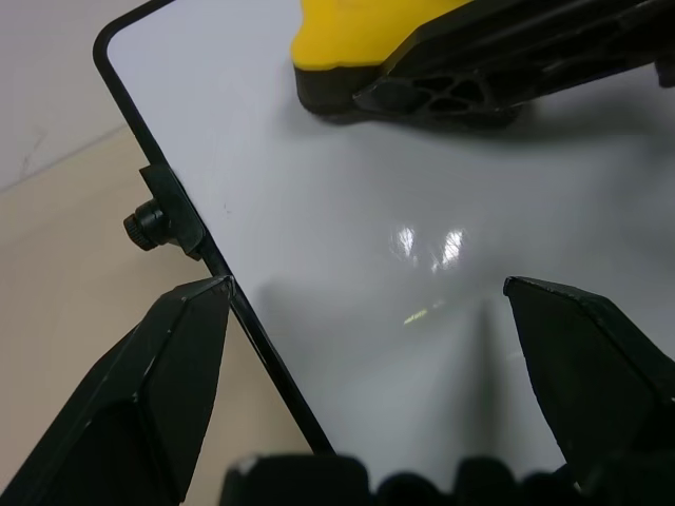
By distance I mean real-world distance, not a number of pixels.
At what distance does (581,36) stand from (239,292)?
0.101 m

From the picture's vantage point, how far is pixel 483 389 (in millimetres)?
111

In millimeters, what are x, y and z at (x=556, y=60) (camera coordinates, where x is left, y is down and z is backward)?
(-48, -43, -91)

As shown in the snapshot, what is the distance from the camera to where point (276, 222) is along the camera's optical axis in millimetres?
124

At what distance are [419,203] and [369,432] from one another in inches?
2.60

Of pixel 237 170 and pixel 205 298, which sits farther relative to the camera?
pixel 237 170

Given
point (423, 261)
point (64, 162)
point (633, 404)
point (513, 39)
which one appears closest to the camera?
point (633, 404)

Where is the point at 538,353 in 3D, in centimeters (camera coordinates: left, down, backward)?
(-4.3, 2.1, -8.9)

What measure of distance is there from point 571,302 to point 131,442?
0.261 ft

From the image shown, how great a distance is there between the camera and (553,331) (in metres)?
0.084

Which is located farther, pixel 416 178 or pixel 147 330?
pixel 416 178

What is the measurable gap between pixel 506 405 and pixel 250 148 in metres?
0.105

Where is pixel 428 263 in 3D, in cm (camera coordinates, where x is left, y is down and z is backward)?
(-2.6, 0.2, -12.0)

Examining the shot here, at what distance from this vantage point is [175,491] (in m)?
0.066

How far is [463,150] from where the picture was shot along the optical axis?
12.8cm

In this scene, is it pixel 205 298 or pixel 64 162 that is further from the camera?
pixel 64 162

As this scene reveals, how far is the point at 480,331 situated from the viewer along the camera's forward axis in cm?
11.4

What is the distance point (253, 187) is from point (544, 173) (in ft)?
0.286

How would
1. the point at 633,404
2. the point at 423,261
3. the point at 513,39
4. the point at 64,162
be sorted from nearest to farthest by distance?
the point at 633,404 → the point at 513,39 → the point at 423,261 → the point at 64,162

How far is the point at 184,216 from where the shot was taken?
119mm

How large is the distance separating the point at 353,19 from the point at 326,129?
1.23 inches

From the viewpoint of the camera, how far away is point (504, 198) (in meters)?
0.124

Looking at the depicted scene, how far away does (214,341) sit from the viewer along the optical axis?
0.292ft
